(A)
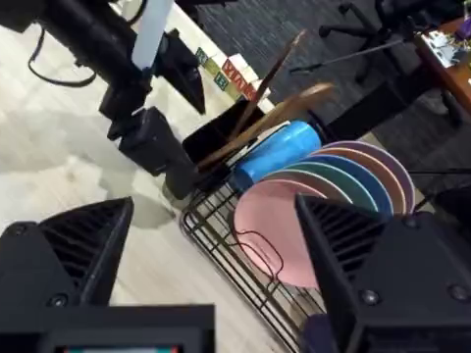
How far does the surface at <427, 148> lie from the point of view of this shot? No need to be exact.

I'd estimate 99 inches.

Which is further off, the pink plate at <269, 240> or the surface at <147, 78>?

My answer is the pink plate at <269, 240>.

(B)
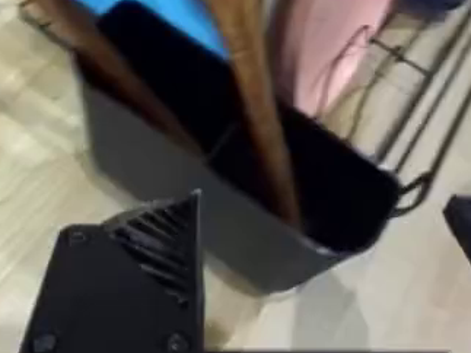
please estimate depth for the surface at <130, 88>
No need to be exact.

Roughly 10 inches.

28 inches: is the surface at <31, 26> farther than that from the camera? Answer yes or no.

No.

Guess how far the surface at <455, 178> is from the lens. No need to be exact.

Looks like 16 inches.

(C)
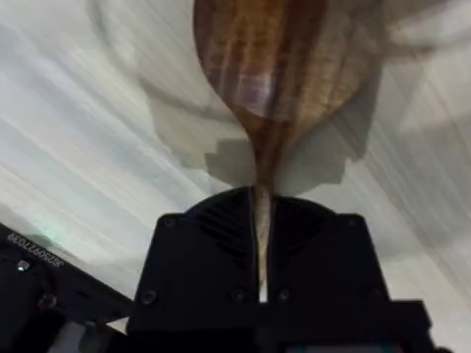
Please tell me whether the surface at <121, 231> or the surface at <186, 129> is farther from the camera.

It would be the surface at <121, 231>.

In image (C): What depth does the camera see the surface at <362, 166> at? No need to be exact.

7 inches, roughly.

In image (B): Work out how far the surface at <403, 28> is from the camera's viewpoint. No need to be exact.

Roughly 19 inches from the viewpoint.

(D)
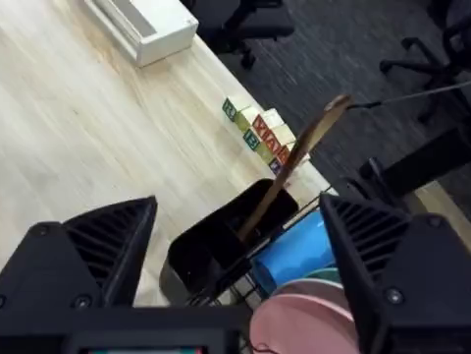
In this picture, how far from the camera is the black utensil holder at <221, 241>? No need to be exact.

Depth: 16 inches.

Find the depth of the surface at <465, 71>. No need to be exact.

97 inches from the camera.

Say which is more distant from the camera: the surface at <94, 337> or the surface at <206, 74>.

The more distant is the surface at <206, 74>.

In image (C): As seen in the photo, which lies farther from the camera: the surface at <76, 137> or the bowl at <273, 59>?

The farther one is the surface at <76, 137>.

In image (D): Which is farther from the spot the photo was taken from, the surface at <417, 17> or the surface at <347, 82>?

I think the surface at <417, 17>.

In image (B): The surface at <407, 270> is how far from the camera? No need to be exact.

Around 15 inches.

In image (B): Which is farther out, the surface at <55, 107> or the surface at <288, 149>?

I'd go with the surface at <55, 107>.

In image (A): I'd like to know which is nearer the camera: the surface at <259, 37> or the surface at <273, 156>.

The surface at <273, 156> is nearer the lens.

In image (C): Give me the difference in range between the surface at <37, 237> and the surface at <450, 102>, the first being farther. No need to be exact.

The surface at <37, 237> is farther by 5 inches.

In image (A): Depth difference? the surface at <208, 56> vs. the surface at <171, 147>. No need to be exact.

12 inches.

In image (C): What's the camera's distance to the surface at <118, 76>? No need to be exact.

7 inches, roughly.

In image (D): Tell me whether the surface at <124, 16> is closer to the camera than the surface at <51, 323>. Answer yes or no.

No.

